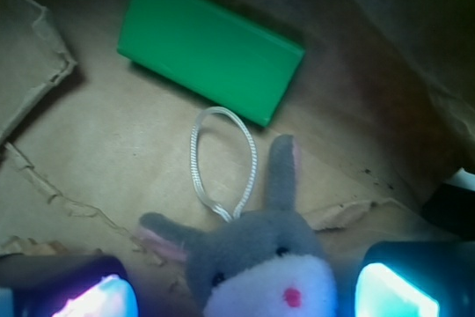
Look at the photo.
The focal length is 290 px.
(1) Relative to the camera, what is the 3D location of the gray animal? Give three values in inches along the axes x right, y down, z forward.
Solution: (0.3, 0.9, 2.6)
